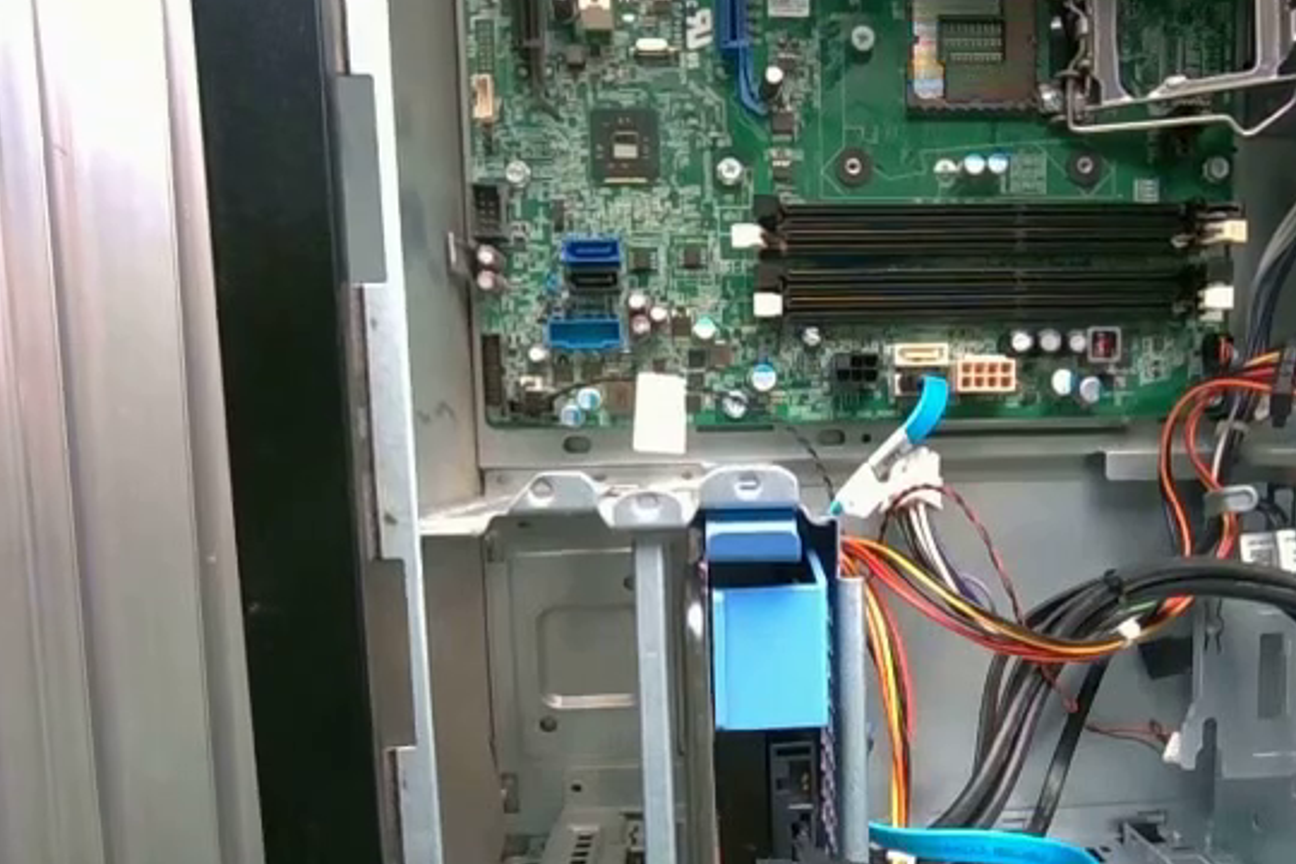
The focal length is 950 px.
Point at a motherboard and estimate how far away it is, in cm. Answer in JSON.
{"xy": [793, 190], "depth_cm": 31.0}
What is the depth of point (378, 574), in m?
0.160
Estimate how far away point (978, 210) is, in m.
0.310
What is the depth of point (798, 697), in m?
0.179
